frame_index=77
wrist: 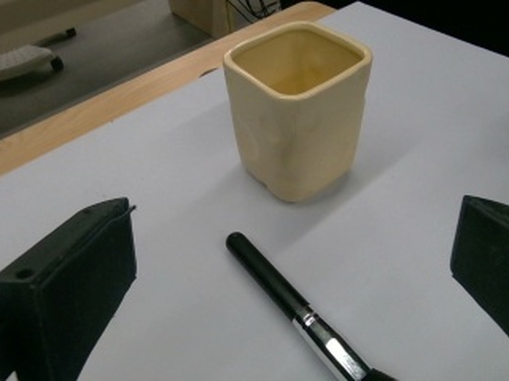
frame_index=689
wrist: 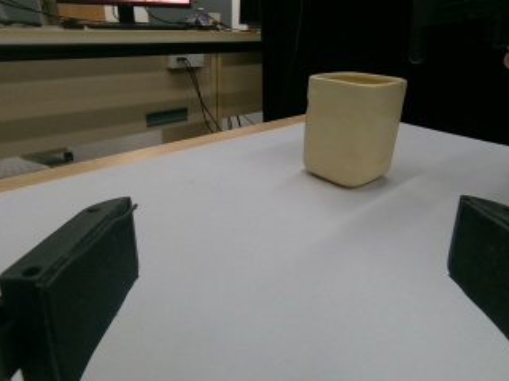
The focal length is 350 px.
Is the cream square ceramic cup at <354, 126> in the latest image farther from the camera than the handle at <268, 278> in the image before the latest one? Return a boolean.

True

